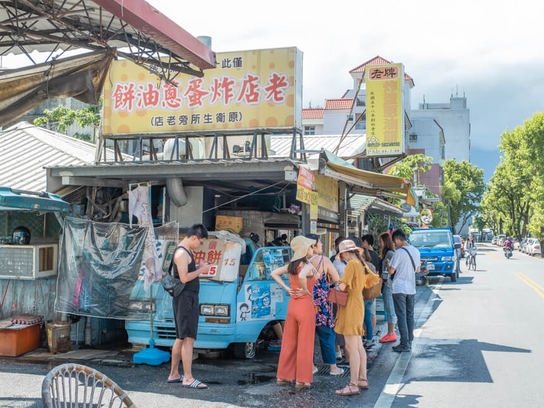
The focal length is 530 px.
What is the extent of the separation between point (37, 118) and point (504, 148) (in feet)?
135

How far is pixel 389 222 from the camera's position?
24.3m

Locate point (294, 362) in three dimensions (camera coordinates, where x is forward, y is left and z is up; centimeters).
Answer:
(678, -29, -201)

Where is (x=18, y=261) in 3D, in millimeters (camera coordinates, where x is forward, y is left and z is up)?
(9039, 4255, -970)

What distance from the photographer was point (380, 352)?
8908 millimetres

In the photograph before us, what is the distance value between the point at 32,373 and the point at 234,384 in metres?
2.86

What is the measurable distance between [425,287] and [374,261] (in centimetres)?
1144

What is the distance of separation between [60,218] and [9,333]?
1971 millimetres

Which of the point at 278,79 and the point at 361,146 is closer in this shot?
the point at 278,79

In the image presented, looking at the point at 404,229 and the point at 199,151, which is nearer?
the point at 199,151

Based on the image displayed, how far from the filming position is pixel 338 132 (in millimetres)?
53295

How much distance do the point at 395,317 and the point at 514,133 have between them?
41185mm

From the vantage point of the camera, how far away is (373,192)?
567 inches

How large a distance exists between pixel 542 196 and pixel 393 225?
20.7m

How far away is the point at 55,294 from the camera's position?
924 cm

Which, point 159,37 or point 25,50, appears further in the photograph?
point 25,50

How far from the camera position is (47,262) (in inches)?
364

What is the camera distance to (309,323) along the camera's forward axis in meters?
6.65

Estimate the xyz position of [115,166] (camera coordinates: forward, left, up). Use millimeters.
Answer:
(9261, 2696, 644)

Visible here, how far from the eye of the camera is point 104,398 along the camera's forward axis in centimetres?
633

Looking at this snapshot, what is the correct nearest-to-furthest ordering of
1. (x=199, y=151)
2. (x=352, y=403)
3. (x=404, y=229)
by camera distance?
(x=352, y=403) < (x=199, y=151) < (x=404, y=229)

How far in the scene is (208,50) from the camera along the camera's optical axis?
736 cm

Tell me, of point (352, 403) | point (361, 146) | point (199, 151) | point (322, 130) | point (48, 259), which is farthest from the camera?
point (322, 130)
